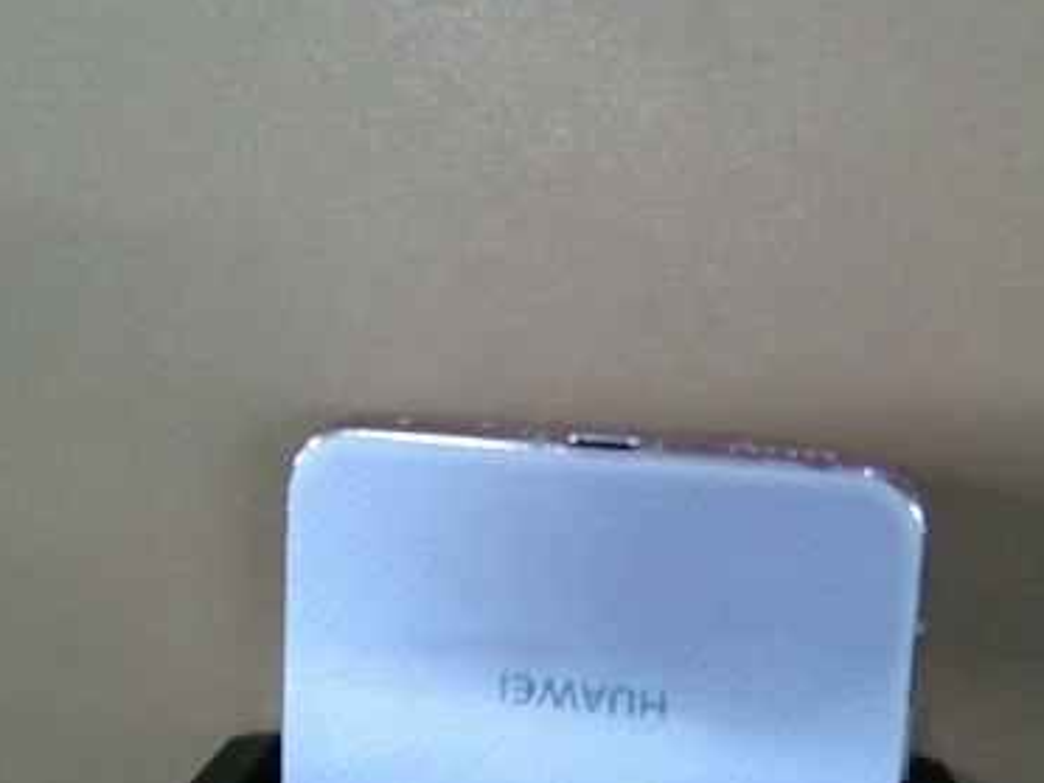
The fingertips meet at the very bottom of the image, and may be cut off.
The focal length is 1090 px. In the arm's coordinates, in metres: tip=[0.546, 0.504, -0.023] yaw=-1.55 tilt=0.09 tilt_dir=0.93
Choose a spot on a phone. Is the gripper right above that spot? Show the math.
Phone: at (596, 677)
Where the gripper would land: (598, 775)
Offset right in the image ~ 0.005 m
Offset up in the image ~ 0.028 m
Image right, in the arm's axes = (cos(yaw), sin(yaw)) = (cos(-1.55), sin(-1.55)) = (0.021, -1.000)
Image up, in the arm's axes = (-sin(yaw), cos(yaw)) = (1.000, 0.021)
Move = offset right * image right + offset up * image up = 0.005 * (0.021, -1.000) + 0.028 * (1.000, 0.021) = (0.028, -0.004) m
New position = tip + move = (0.546, 0.504) + (0.028, -0.004) = (0.574, 0.500) m
Distance to move = sqrt(0.028**2 + (-0.004)**2) = 0.028 m
Lined up (within 0.02 m)? 0.028 >= 0.02, so no
